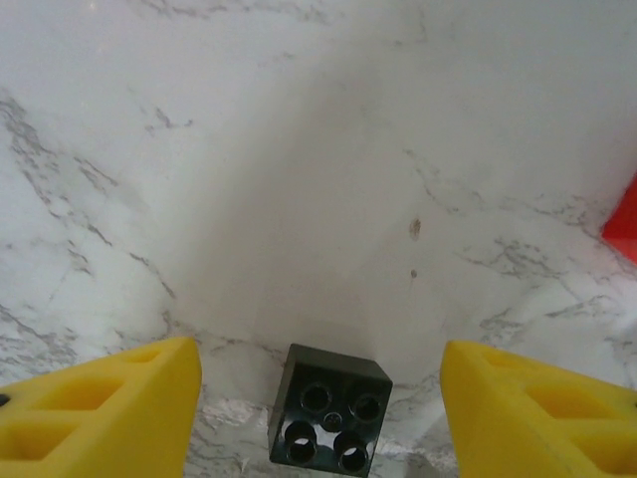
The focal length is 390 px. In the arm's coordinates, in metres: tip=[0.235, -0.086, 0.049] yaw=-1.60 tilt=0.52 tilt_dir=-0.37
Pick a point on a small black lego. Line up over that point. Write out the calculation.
Small black lego: pixel (330, 405)
Going straight down, the gripper lands at: (300, 319)
Error right in the picture ≈ 0.007 m
Error up in the picture ≈ -0.022 m
Picture right, in the arm's axes = (cos(yaw), sin(yaw)) = (cos(-1.60), sin(-1.60)) = (-0.029, -1.000)
Picture up, in the arm's axes = (-sin(yaw), cos(yaw)) = (1.000, -0.029)
Move = error right × picture right + error up × picture up = 0.007 × (-0.029, -1.000) + (-0.022) × (1.000, -0.029) = (-0.022, -0.006) m
Target = tip + move = (0.235, -0.086) + (-0.022, -0.006) = (0.213, -0.092) m
Distance to move = √((-0.022)² + (-0.006)²) = 0.023 m
Already lined up (within 0.02 m)? 0.023 ≥ 0.02, so no
